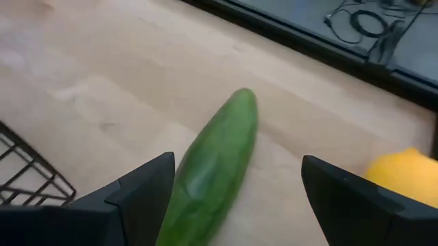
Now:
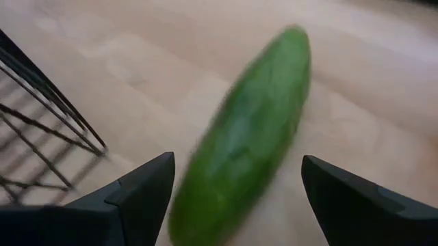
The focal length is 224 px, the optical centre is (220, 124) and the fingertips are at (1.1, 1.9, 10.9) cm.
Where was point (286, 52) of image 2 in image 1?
[237, 114]
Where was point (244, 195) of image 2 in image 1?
[200, 239]
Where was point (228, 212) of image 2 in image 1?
out of view
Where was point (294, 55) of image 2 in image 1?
[243, 116]
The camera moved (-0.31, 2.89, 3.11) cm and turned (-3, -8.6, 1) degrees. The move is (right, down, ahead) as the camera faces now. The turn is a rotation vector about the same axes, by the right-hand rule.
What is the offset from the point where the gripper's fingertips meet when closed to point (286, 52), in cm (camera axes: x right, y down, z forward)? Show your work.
Match in image 1: (237, 114)
Lens distortion: small
With the camera's turn undone = (237, 114) rotated by (3, 8.6, -1) degrees = (271, 101)
Parallax in y = 101 − 52 = 49 px
Pixels from centre = 101 − 124 = -23 px
Depth = (focal length × move down − pixels from centre × move ahead) ÷ parallax = (224 × 2.89 − (-23) × 3.11) ÷ 49 = (647.36 − (-71.53)) ÷ 49 = 718.89 ÷ 49 = 14.7 cm
Right of the camera = (x − centre x) × depth ÷ focal length = (286 − 220) × 14.7 ÷ 224 = 4.3 cm
Down from the camera = (y − centre y) × depth ÷ focal length = (52 − 124) × 14.7 ÷ 224 = -4.7 cm
From the fingertips = (right, down, depth) − fingertips = (4.3, -4.7, 14.7) − (1.1, 1.9, 10.9) = (3.2, -6.6, 3.8) cm
If I closed now, would that point be between the fingertips? no
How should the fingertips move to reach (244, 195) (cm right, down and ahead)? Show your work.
Match in image 1: (200, 239)
Lens distortion: small
With the camera's turn undone = (200, 239) rotated by (3, 8.6, -1) degrees = (236, 224)
Parallax in y = 224 − 195 = 29 px
Pixels from centre = 224 − 124 = 100 px
Depth = (focal length × move down − pixels from centre × move ahead) ÷ parallax = (224 × 2.89 − 100 × 3.11) ÷ 29 = (647.36 − 311) ÷ 29 = 336.36 ÷ 29 = 11.6 cm
Right of the camera = (x − centre x) × depth ÷ focal length = (244 − 220) × 11.6 ÷ 224 = 1.2 cm
Down from the camera = (y − centre y) × depth ÷ focal length = (195 − 124) × 11.6 ÷ 224 = 3.7 cm
From the fingertips = (right, down, depth) − fingertips = (1.2, 3.7, 11.6) − (1.1, 1.9, 10.9) = (0.1, 1.8, 0.7) cm
If I closed now, would that point be between the fingertips? no
